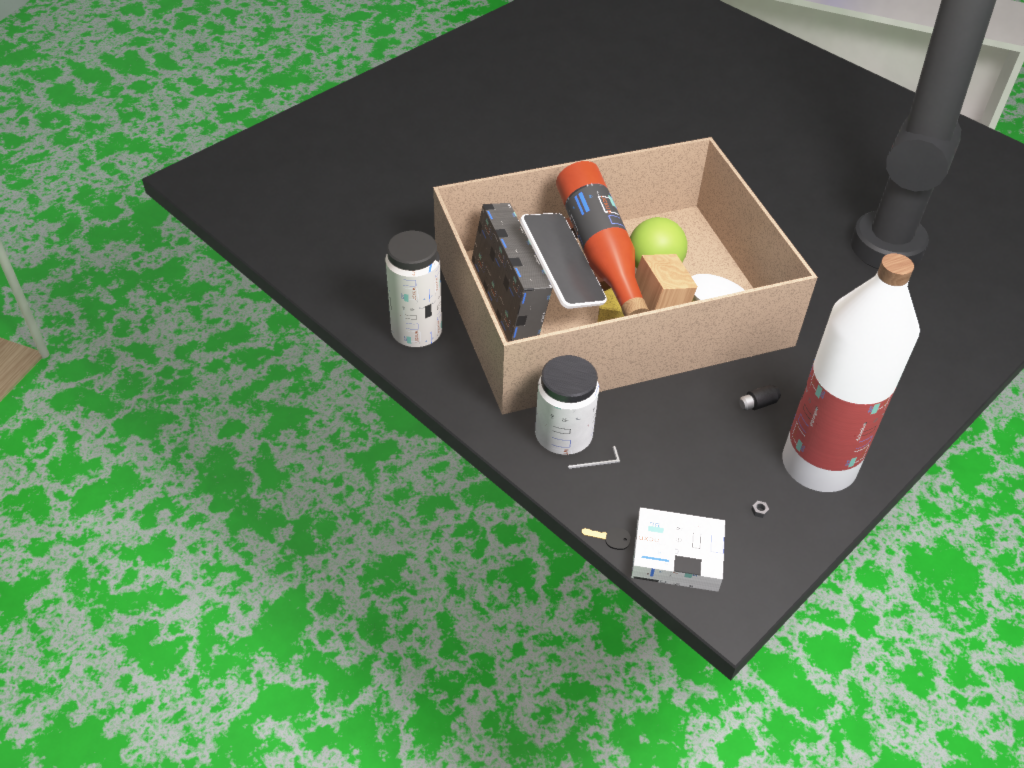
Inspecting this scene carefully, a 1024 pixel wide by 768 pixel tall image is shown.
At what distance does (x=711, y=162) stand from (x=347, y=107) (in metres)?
0.60

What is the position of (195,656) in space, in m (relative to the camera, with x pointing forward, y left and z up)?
(2.025, 0.600, -0.517)

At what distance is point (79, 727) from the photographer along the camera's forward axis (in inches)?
75.86

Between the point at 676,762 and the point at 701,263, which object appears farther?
the point at 676,762

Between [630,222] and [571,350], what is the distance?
363mm

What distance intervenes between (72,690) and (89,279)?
114.0cm

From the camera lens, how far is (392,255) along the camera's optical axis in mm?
1264

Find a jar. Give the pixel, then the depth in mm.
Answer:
(566, 404), 1188 mm

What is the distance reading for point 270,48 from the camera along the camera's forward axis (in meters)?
3.46

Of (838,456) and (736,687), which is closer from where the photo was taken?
(838,456)

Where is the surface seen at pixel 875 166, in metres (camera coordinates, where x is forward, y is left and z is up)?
(1.650, -0.562, 0.336)

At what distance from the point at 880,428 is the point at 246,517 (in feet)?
4.58

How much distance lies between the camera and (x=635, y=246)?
1386 millimetres

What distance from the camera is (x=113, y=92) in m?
3.27

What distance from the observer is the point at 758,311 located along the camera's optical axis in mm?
1309

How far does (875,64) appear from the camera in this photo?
2.32 meters

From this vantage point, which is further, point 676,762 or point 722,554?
point 676,762

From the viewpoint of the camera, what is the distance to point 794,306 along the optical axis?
1.32 metres

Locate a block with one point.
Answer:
[664,281]
